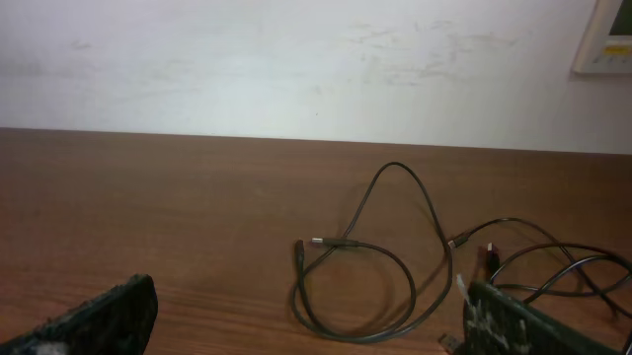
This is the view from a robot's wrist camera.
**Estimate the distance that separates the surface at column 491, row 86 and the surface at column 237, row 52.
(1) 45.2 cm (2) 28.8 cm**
(1)

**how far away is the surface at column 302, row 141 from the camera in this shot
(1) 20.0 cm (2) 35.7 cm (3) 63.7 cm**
(3)

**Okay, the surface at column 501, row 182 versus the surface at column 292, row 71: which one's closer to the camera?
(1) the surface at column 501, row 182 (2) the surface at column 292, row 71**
(1)

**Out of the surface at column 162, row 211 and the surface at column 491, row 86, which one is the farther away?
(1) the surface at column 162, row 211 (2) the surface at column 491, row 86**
(2)

